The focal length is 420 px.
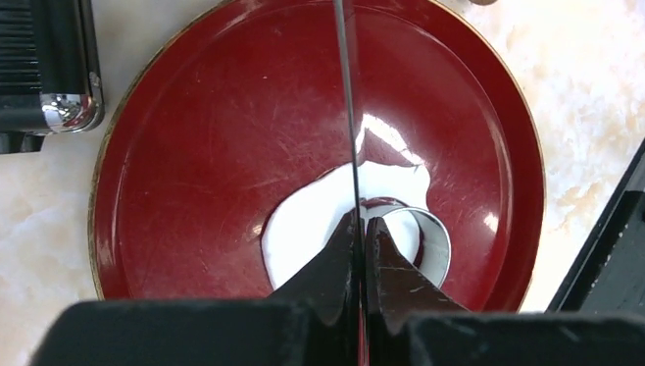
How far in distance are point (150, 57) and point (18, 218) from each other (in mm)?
112

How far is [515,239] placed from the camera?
326 millimetres

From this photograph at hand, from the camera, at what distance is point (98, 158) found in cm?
23.0

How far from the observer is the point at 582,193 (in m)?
0.355

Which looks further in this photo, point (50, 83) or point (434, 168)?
point (434, 168)

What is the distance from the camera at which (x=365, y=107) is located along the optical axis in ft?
0.937

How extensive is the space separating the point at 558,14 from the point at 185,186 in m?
0.317

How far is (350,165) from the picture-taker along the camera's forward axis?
28.4cm

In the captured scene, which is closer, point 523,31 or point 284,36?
point 284,36

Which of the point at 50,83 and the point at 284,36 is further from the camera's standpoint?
the point at 284,36

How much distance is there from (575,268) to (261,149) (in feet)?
0.987

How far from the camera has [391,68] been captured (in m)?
0.288

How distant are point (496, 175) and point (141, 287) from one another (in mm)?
259

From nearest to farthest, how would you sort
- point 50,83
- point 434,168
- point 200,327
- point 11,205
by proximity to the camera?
point 200,327, point 50,83, point 11,205, point 434,168

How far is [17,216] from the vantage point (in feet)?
0.792

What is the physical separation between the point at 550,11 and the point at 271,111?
24.5 cm

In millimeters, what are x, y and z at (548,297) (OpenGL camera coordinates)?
(199, -101, -356)

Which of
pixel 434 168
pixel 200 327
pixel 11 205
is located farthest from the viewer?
pixel 434 168

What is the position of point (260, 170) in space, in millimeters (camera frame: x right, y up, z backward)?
(-38, 8, -271)

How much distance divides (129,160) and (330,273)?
0.194m

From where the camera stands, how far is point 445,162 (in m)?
0.308

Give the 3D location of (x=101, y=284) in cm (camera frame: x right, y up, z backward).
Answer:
(-11.6, -5.3, -23.5)

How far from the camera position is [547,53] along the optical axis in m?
0.329
